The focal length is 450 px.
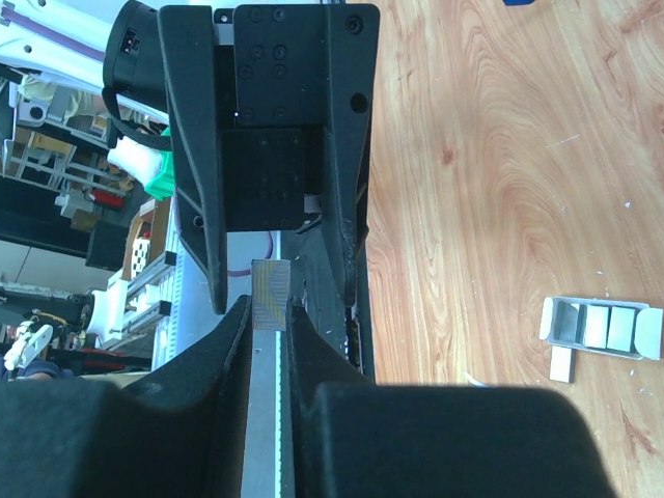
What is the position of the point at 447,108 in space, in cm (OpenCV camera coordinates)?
(11.3, -13.9, 45.2)

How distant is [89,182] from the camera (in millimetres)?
4480

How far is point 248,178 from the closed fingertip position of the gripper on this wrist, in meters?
0.083

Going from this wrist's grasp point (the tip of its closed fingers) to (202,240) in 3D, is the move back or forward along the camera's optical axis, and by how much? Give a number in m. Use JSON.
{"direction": "forward", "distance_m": 0.053}

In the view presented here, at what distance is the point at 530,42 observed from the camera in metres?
0.397

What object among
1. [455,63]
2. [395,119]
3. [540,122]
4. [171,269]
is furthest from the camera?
[171,269]

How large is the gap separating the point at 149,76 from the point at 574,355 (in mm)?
322

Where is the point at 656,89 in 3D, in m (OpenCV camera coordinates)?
(0.214, -0.106, 0.315)

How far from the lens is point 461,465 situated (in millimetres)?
31

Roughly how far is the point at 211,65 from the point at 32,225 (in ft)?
14.789

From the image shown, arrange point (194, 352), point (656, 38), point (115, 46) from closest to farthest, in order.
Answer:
point (194, 352) → point (115, 46) → point (656, 38)

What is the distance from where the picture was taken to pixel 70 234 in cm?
409.5

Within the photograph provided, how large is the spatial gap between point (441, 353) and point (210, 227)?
28.8cm

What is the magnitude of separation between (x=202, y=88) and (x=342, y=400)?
16.3cm

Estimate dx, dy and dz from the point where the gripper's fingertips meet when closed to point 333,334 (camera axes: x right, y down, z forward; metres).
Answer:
(0.021, 0.076, 0.352)

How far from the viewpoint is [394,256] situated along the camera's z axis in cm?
45.8

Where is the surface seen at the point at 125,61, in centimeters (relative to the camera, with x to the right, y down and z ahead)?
(-11.7, -10.6, 24.1)

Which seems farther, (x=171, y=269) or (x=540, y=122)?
(x=171, y=269)

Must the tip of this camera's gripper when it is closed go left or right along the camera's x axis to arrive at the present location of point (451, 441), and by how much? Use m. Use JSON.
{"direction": "right", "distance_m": 0.029}

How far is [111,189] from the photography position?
4.584 metres

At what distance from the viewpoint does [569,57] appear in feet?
1.206

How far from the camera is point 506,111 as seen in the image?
39.9 cm

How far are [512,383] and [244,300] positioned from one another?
279 mm

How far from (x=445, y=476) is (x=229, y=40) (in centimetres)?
19.3

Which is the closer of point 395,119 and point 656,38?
point 656,38

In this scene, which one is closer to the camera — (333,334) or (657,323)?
(657,323)

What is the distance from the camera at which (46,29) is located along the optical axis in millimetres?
300
